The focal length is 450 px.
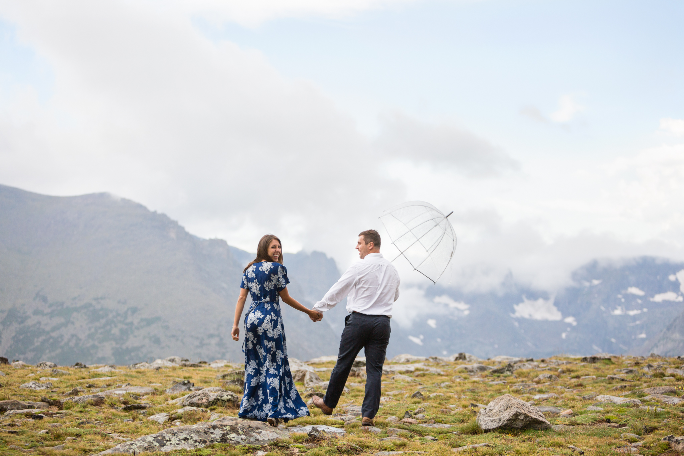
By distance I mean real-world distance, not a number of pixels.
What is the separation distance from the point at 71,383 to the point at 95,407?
17.6 feet

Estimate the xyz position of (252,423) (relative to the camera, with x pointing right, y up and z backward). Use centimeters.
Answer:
(-182, -397, -922)

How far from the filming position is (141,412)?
11711mm

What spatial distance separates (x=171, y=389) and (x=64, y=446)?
7.36 metres

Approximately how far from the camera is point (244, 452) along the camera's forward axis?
25.6ft

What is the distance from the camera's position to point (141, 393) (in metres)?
14.6

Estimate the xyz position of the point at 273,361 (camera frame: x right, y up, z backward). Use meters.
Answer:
(-1.57, -3.03, -10.31)

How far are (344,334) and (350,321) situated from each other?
296mm

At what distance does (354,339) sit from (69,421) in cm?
659

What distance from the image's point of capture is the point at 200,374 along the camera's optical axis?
67.5ft

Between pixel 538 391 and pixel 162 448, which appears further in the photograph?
pixel 538 391

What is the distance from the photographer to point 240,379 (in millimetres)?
16688

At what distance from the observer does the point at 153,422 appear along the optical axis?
1048cm

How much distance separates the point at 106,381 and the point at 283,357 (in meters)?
10.0

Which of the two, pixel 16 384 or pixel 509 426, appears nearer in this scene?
pixel 509 426

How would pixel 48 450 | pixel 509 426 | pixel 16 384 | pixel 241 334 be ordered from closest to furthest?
pixel 48 450
pixel 509 426
pixel 241 334
pixel 16 384

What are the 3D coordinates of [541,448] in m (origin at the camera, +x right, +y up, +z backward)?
(3.65, -4.01, -8.27)

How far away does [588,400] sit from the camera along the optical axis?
13.4 metres

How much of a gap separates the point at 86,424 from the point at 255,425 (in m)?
3.95

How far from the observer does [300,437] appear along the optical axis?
8.77 metres

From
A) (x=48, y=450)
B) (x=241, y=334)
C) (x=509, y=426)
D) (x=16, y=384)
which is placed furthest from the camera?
(x=16, y=384)

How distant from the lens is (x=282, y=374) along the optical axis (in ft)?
33.7

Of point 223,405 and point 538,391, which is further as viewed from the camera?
point 538,391
